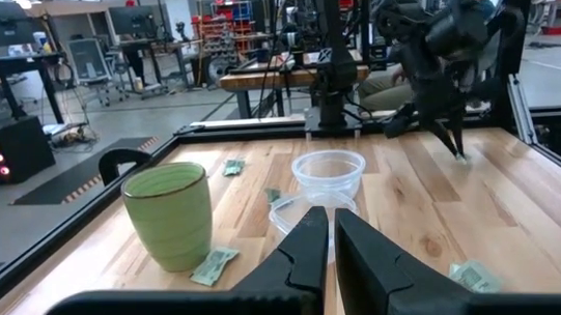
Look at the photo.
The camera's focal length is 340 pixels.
Is the target, the green cup near x=151, y=206, left or right of where the fingers are? -> left
How far in front of the end effector tip, along its axis, is the green cup near x=151, y=206? -> approximately 21.1 cm
